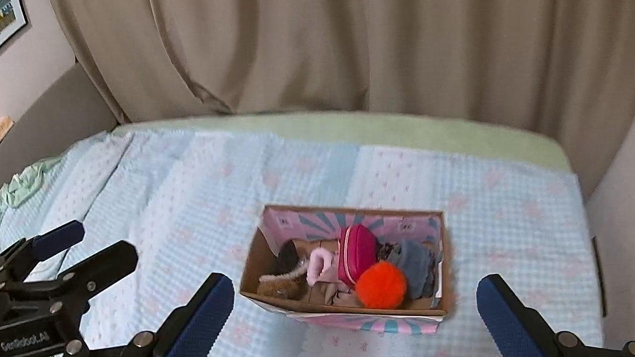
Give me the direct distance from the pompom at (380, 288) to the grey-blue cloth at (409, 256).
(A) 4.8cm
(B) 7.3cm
(B) 7.3cm
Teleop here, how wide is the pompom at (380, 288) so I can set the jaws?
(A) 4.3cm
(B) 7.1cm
(B) 7.1cm
